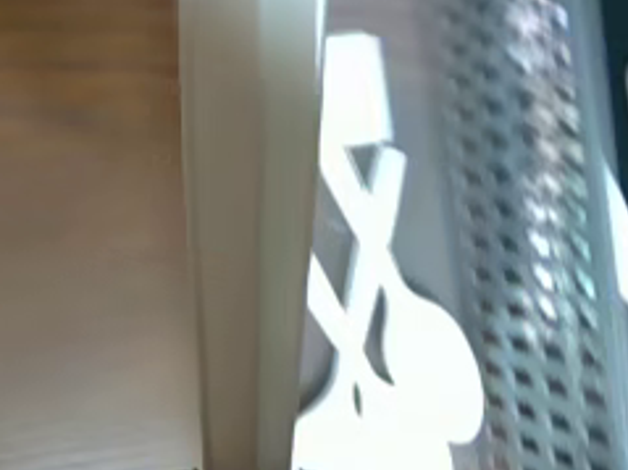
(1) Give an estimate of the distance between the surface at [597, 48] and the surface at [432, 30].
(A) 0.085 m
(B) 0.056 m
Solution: (A) 0.085 m
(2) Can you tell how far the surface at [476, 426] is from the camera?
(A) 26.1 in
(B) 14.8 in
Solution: (B) 14.8 in
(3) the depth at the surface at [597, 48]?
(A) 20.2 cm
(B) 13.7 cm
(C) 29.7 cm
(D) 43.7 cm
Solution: (C) 29.7 cm
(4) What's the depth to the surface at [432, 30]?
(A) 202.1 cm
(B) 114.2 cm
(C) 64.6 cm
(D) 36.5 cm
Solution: (D) 36.5 cm
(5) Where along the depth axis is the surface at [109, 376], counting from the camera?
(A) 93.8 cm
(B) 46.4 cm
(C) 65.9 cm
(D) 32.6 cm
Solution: (D) 32.6 cm
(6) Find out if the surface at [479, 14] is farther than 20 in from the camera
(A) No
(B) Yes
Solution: (A) No
